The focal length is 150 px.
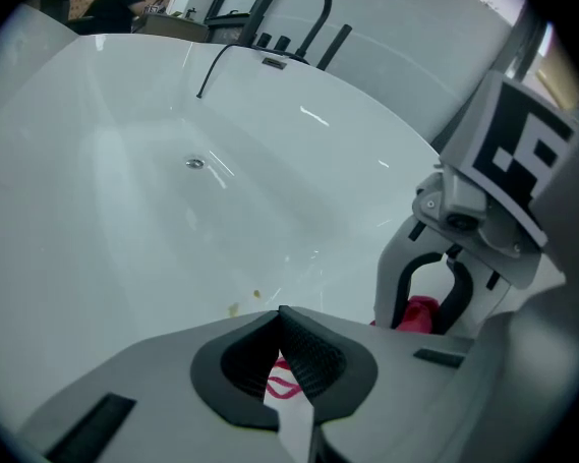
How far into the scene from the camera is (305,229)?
0.472 m

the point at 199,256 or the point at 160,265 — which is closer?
the point at 160,265

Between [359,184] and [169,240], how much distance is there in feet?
1.572

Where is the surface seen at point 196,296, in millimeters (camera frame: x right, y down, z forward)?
(-175, 125, 249)

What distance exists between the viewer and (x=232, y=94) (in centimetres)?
44.7

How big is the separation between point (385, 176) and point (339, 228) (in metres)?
0.184

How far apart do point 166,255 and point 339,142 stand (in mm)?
495

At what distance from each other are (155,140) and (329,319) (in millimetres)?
752

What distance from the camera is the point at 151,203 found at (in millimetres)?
297

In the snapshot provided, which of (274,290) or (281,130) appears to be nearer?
(274,290)

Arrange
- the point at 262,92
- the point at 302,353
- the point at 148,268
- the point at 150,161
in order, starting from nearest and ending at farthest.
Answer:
1. the point at 302,353
2. the point at 148,268
3. the point at 150,161
4. the point at 262,92

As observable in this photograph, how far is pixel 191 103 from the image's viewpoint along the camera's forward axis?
0.528 meters

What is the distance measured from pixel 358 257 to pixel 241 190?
0.416 meters

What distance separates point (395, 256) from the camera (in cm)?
10.2

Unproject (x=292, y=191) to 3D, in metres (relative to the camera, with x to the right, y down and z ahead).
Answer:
(0.010, -0.123, 0.466)

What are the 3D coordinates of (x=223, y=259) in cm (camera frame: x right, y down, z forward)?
(-15.0, 6.5, 32.8)

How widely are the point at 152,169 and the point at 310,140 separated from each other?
1.596ft

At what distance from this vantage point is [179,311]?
0.706 ft

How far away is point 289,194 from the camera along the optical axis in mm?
473

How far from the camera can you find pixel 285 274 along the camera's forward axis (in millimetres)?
384

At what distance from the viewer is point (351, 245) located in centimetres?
42.9

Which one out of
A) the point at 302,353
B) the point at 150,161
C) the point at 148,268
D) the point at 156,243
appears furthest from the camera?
the point at 150,161
